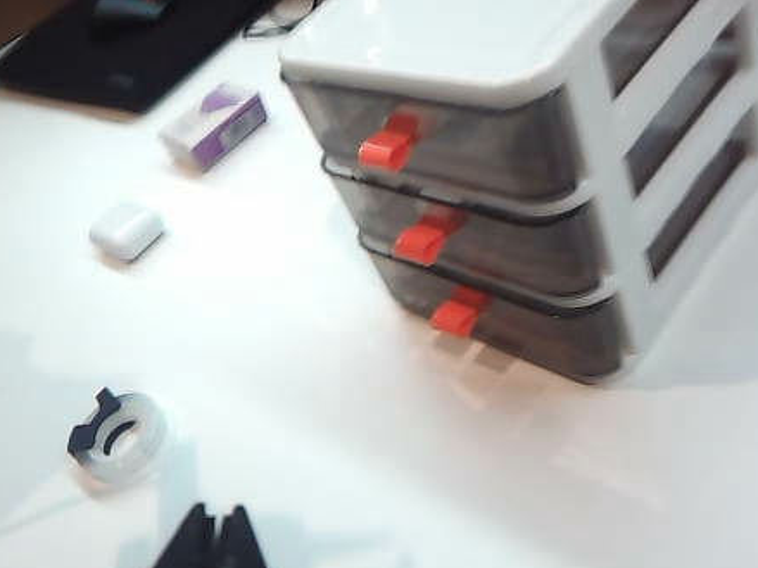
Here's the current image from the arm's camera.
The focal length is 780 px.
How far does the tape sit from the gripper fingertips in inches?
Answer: approx. 13.7 inches
